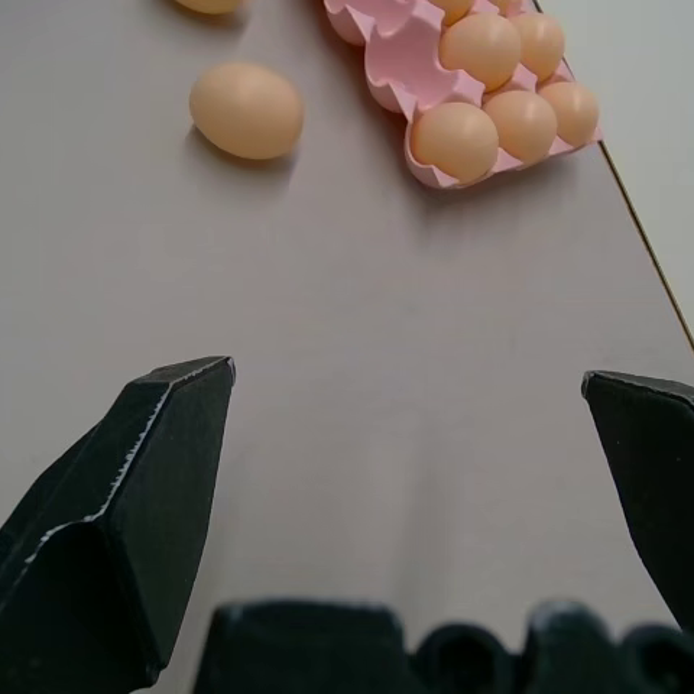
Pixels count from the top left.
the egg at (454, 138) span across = 4.2 cm
